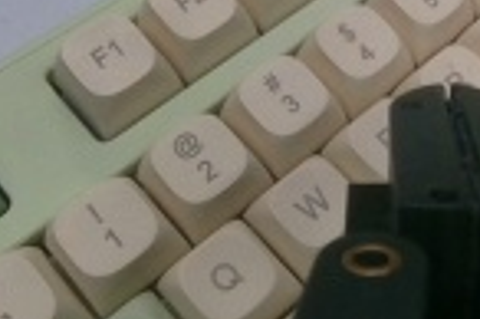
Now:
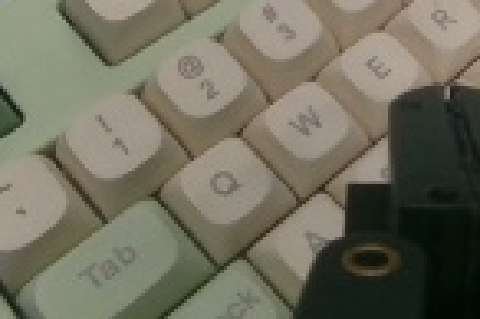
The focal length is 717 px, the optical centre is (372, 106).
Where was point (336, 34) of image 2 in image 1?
[344, 103]
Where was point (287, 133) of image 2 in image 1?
[292, 217]
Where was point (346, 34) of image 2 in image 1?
[355, 102]
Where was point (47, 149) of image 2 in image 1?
[35, 240]
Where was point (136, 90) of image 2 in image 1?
[130, 171]
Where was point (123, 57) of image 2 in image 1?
[116, 132]
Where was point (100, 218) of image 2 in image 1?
[94, 317]
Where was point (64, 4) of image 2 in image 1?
[52, 74]
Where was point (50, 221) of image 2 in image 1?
out of view
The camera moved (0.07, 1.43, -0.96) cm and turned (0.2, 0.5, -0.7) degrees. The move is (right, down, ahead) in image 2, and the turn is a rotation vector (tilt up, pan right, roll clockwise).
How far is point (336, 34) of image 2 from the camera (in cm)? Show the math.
Same point in image 1: (344, 103)
Lens distortion: small
With the camera's turn undone = (344, 103) rotated by (-0.2, -0.5, 0.7) degrees = (338, 105)
Disparity in y = 105 - 34 = 71 px
Pixels from centre = 105 - 106 = -1 px
Depth = (focal length * move down - pixels from centre * move ahead) / disparity = (717 * 1.43 - (-1) * (-0.96)) / 71 = (1025.31 - 0.96) / 71 = 1024.35 / 71 = 14.4 cm
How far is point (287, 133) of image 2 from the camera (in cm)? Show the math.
Same point in image 1: (292, 217)
Lens distortion: small
With the camera's turn undone = (292, 217) rotated by (-0.2, -0.5, 0.7) degrees = (284, 219)
Disparity in y = 219 - 133 = 86 px
Pixels from centre = 219 - 106 = 113 px
Depth = (focal length * move down - pixels from centre * move ahead) / disparity = (717 * 1.43 - 113 * (-0.96)) / 86 = (1025.31 - (-108.48)) / 86 = 1133.79 / 86 = 13.2 cm
